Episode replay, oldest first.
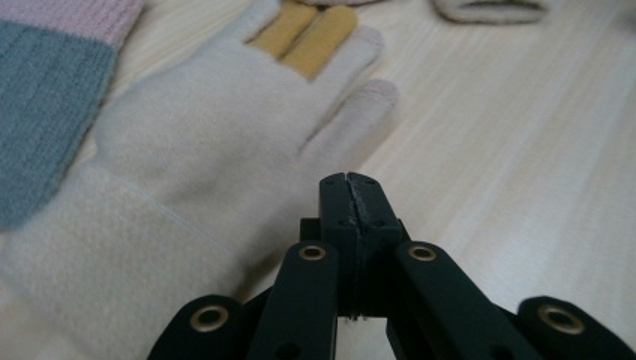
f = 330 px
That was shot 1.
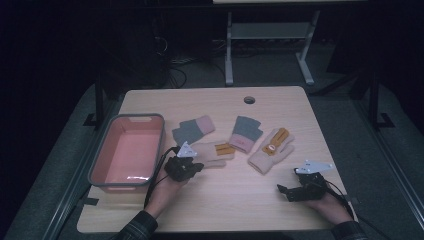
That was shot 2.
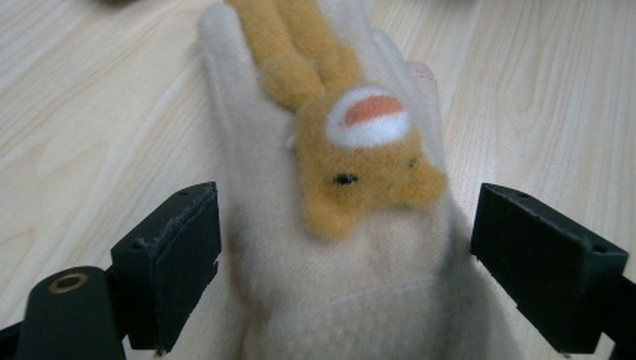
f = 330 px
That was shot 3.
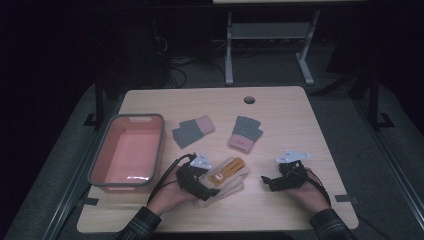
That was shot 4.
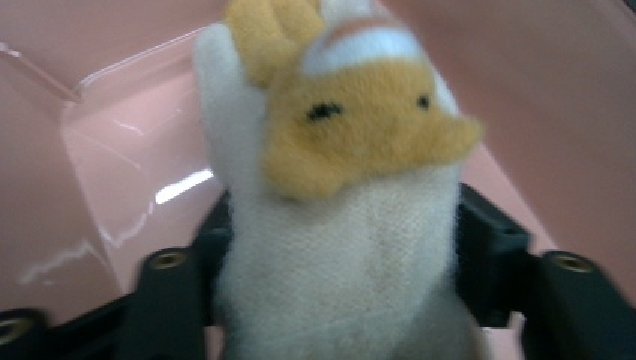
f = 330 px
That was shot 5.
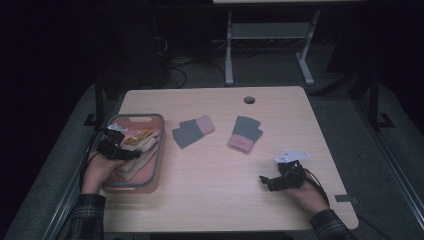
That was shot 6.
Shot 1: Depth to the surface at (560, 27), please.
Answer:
About 8.2 in from the camera.
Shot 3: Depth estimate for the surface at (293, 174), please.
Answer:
It's roughly 3.6 in from the lens.
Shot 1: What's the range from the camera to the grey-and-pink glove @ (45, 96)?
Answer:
Estimated at 6.1 in.
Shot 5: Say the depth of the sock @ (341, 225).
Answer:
Looks like 2.8 in.
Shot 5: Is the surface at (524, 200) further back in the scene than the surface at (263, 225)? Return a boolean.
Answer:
True
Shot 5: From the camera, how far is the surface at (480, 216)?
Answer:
About 3.0 in from the camera.
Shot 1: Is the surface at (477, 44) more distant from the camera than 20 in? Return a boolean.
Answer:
False
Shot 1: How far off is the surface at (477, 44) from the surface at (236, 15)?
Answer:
Somewhere around 5.8 in.
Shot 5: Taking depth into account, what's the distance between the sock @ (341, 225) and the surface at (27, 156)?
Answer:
It's about 5.4 in.
